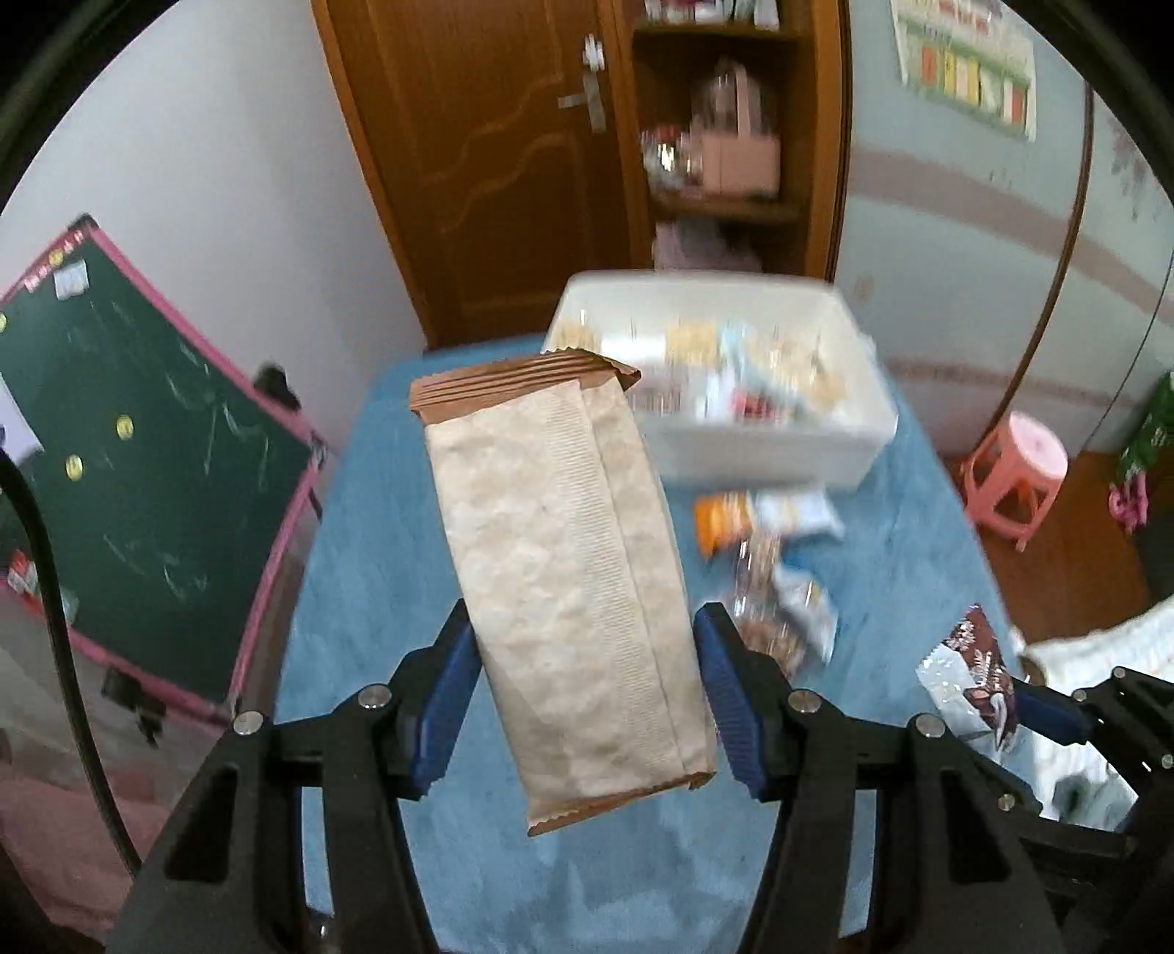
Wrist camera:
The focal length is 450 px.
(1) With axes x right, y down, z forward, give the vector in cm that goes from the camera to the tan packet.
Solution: -0.4, 2.1, 10.5
